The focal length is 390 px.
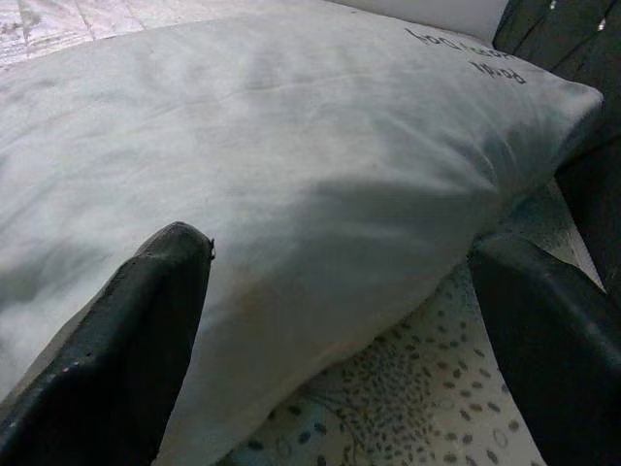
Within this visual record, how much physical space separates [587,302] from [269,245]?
0.105m

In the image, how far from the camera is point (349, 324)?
194 mm

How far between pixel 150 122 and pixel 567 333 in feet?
0.605

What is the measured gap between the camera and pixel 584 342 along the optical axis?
0.062m

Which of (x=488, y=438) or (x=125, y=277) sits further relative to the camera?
(x=488, y=438)

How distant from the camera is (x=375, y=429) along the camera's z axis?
10.14 inches

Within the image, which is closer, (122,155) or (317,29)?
(122,155)

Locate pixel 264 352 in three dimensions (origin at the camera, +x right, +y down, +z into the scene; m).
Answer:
(-0.018, 0.047, 0.150)

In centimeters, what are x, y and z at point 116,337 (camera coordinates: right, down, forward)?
(-2.9, 1.6, 5.8)

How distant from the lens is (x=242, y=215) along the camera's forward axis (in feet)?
0.500

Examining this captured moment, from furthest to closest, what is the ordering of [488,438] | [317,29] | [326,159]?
[317,29] → [488,438] → [326,159]

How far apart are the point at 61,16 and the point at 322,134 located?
82.0cm

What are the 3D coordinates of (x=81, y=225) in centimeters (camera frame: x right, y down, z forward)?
(-8.7, -0.1, 14.9)

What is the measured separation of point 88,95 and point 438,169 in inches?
7.99

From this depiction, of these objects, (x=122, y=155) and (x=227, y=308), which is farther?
(x=122, y=155)

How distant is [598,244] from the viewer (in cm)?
44.0

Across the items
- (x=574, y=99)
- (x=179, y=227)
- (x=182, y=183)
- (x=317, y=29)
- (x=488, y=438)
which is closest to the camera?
(x=179, y=227)

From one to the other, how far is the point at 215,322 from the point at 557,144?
1.336ft

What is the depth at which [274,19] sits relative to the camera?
1.042 ft

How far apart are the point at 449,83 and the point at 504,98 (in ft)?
0.246

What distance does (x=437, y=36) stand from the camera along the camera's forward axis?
0.387 metres

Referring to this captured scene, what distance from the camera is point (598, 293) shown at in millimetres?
68

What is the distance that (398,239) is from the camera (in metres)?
0.210
